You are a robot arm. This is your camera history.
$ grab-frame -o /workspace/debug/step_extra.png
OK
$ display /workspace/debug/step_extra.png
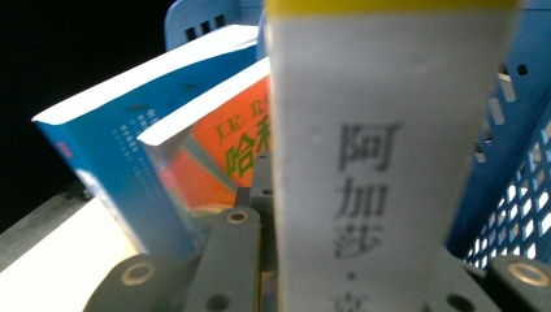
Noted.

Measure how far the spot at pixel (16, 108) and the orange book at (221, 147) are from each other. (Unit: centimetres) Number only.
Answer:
97.0
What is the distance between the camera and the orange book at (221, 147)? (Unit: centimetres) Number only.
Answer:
14.5
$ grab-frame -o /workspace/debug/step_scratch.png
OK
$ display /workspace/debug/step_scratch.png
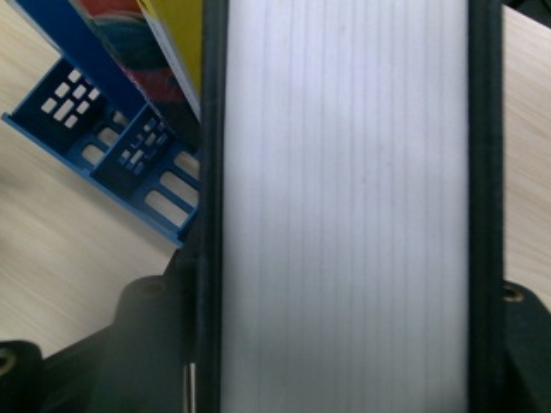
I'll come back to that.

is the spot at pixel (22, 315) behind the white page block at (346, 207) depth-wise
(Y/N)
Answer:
Y
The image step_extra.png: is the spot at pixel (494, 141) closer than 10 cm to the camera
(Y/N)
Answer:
N
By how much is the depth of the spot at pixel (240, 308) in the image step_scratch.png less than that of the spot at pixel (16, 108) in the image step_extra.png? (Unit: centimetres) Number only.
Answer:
73.5
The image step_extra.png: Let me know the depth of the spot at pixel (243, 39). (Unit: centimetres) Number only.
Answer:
21.4
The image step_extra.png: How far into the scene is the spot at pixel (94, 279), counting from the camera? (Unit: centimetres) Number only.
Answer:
34.5
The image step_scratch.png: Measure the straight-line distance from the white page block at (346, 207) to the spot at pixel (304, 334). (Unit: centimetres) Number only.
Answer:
2.2
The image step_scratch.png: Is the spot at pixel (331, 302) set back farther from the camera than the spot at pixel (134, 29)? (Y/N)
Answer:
N
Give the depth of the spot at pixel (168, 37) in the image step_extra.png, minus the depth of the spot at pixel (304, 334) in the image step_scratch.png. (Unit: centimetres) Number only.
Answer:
14.8
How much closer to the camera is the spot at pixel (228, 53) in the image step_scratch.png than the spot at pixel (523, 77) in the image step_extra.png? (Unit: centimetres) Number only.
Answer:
12.7
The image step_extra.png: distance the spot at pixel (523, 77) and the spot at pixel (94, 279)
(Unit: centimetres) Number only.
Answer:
46.7
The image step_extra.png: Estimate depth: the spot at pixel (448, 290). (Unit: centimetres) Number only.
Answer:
5.4
